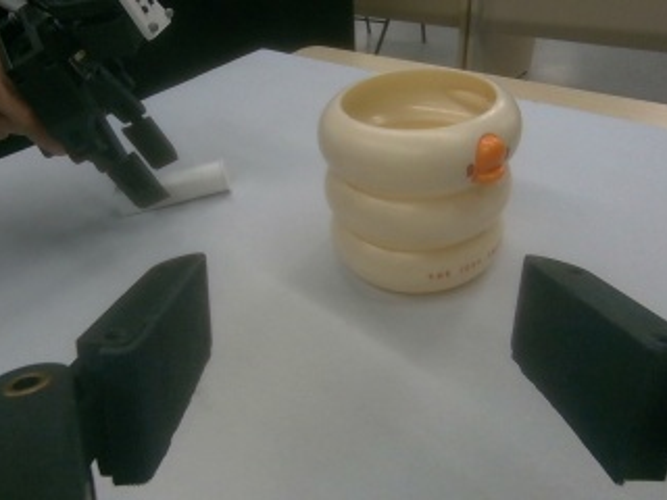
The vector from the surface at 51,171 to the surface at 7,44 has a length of 208 millimeters.
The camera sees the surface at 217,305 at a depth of 273 millimeters.
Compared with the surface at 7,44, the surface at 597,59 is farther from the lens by 2104 millimeters.
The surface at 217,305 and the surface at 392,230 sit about 117 millimeters from each other.
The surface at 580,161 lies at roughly 355 millimeters from the camera.
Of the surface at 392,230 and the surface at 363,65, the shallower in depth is the surface at 392,230.
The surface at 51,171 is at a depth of 430 millimeters.
